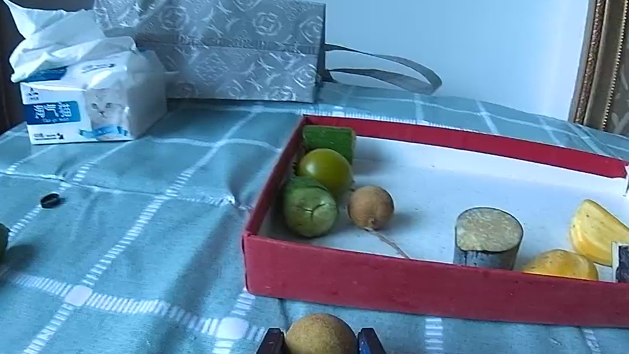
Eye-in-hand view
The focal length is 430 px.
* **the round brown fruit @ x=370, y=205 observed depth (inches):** 10
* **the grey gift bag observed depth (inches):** 17
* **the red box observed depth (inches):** 7
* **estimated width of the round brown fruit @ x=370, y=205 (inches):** 1
